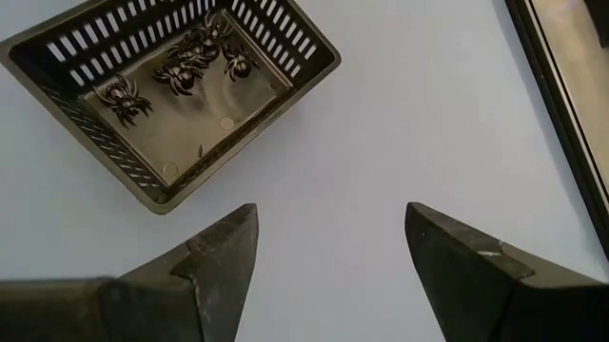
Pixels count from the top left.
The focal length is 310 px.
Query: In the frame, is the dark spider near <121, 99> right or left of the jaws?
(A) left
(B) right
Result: A
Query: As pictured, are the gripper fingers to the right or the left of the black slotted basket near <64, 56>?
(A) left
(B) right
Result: B
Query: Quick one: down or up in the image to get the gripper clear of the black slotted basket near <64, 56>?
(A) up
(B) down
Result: B
